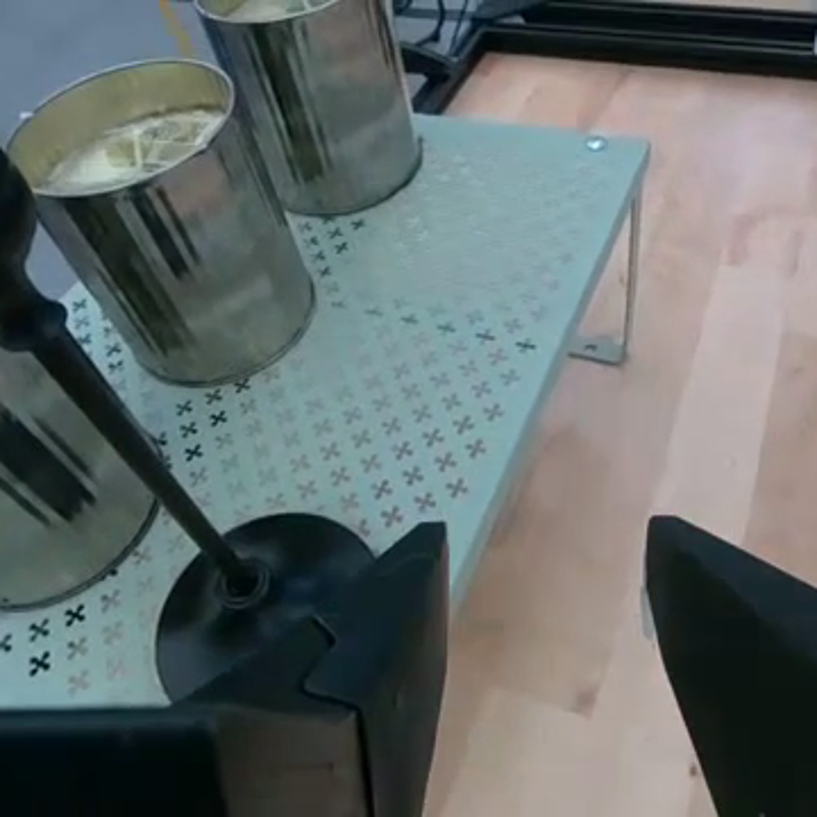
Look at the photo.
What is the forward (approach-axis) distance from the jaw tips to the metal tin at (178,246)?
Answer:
Around 137 mm to go.
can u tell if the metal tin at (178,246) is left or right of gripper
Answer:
Confirmed: left.
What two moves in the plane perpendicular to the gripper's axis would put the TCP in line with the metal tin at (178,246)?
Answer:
It's 103 mm to the left and 27 mm up.
